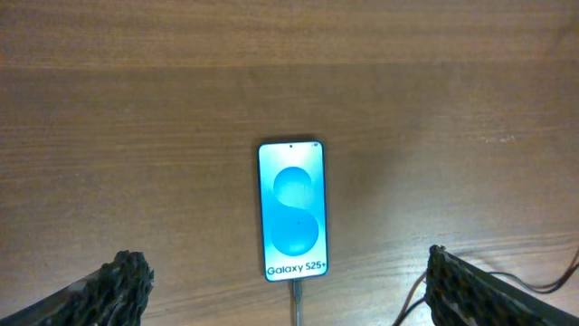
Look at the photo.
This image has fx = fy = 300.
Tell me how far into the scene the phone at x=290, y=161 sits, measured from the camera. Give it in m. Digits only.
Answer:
0.326
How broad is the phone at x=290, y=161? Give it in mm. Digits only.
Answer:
73
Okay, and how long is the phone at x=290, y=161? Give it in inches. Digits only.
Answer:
6.1
